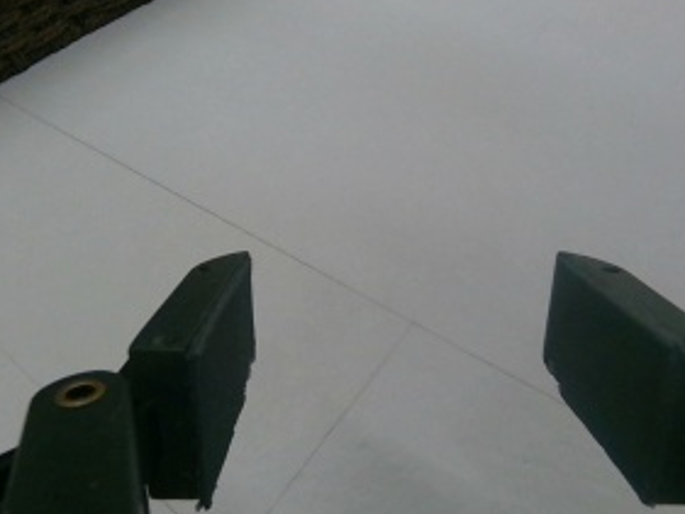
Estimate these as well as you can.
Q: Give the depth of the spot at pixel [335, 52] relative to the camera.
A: 30.3 cm
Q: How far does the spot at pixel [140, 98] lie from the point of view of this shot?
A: 29.0 cm
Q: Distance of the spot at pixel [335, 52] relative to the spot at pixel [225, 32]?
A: 7.6 cm
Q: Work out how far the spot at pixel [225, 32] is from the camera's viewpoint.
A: 32.8 cm
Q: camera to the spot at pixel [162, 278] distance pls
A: 20.9 cm
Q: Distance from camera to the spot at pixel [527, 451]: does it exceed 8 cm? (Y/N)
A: Y
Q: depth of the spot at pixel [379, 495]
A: 14.9 cm
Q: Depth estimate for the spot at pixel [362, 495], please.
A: 15.0 cm
